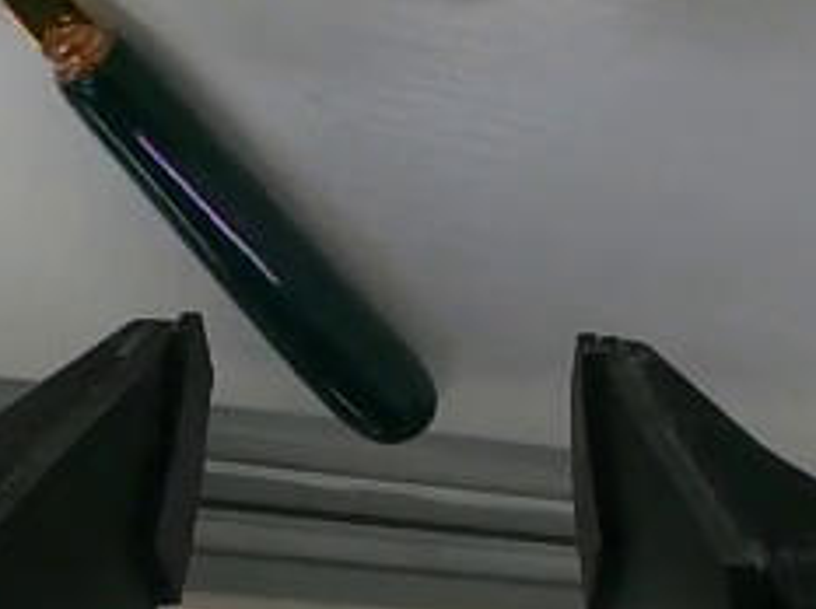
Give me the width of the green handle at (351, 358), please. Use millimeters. 13 millimeters.
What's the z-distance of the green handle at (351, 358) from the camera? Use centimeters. 20.3 centimeters.
